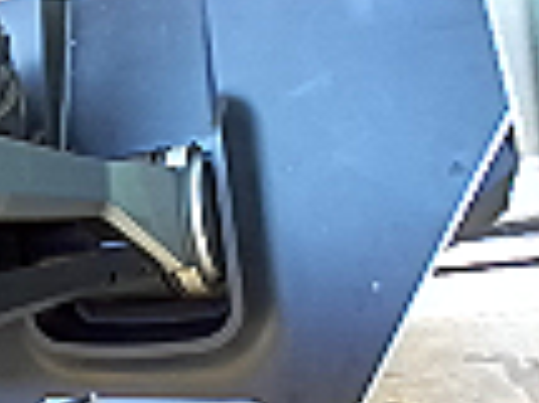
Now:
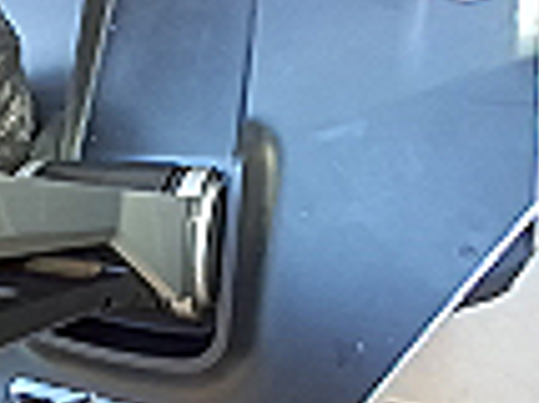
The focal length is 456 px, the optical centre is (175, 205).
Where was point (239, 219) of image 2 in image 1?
[229, 186]
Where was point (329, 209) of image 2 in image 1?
[315, 160]
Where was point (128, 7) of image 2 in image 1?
[85, 21]
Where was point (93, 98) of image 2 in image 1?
[68, 109]
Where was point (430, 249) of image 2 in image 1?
[420, 176]
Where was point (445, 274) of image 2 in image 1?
[441, 195]
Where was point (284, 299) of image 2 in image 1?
[291, 257]
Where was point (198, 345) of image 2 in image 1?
[217, 321]
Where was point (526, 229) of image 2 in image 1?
[506, 136]
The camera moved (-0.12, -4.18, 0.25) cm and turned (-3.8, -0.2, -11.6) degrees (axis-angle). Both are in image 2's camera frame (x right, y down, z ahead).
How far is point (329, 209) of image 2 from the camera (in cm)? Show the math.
Same point in image 1: (315, 160)
Lens distortion: small
Corrected for the turn = (315, 160) rotated by (3.8, 0.2, 11.6) degrees = (327, 159)
Parallax in y = 159 - 209 = -50 px
Pixels from centre = 159 - 205 = -46 px
Depth = (focal length · move down - pixels from centre · move ahead) / parallax = (456 · (-4.18) - (-46) · 0.25) / (-50) = (-1906.08 - (-11.5)) / (-50) = -1894.58 / (-50) = 37.9 cm
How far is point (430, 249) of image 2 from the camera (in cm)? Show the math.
Same point in image 1: (420, 176)
Lens distortion: small
Corrected for the turn = (420, 176) rotated by (3.8, 0.2, 11.6) degrees = (427, 196)
Parallax in y = 196 - 249 = -53 px
Pixels from centre = 196 - 205 = -9 px
Depth = (focal length · move down - pixels from centre · move ahead) / parallax = (456 · (-4.18) - (-9) · 0.25) / (-53) = (-1906.08 - (-2.25)) / (-53) = -1903.83 / (-53) = 35.9 cm
